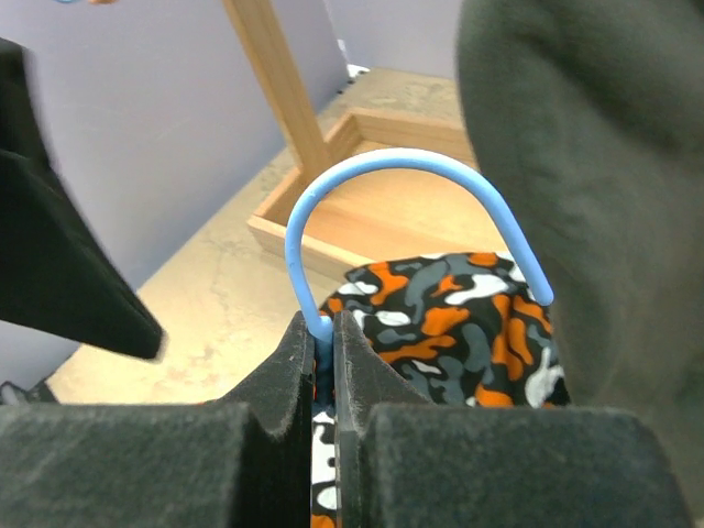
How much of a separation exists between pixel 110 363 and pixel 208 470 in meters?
0.647

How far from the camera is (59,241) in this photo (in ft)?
0.538

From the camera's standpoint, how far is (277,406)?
0.248ft

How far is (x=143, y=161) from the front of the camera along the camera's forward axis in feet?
2.137

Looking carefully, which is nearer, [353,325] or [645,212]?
[353,325]

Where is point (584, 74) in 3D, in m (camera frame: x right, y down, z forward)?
(0.067, -0.055, 0.142)

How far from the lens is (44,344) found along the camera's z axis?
25.11 inches

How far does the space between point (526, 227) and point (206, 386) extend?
1.443ft

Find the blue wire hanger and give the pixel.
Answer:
(387,158)

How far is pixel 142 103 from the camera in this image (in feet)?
2.045

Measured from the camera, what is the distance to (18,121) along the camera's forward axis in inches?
5.98

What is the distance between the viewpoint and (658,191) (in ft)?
0.660

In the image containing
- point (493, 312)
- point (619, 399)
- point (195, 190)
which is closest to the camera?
point (619, 399)

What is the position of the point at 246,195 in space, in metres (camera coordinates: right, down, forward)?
(-0.160, -0.104, 0.718)

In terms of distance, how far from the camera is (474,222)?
0.552 m

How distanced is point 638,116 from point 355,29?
0.727 metres

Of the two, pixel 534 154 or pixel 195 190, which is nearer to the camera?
pixel 534 154

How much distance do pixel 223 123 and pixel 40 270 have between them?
0.600m
